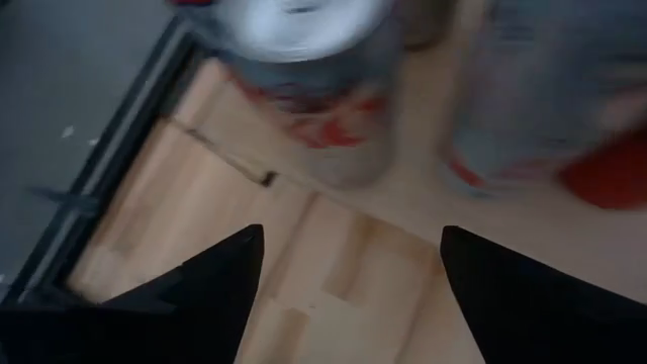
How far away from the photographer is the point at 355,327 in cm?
32.0

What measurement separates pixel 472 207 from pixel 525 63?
12.0 centimetres

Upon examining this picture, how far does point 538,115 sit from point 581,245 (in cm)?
12.1

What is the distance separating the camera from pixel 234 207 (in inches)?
14.82

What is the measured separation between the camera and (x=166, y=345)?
5.3cm

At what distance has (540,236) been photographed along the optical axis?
182mm

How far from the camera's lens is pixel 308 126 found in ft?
0.44

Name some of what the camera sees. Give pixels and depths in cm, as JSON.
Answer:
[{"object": "silver can", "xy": [302, 82], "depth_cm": 10.8}]

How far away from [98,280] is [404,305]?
35.0 cm

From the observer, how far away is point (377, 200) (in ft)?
0.67

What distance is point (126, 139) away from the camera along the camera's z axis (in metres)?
0.41

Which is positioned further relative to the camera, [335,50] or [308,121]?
[308,121]

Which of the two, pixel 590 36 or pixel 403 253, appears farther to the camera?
pixel 403 253

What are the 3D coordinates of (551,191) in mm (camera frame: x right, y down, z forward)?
(130, 4, 187)

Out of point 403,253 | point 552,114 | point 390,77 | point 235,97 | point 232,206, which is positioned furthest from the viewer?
point 232,206

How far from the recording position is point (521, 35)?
3.14 inches

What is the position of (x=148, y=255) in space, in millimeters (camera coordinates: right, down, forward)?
(-208, 82, 381)

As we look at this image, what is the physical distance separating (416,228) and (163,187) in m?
0.33
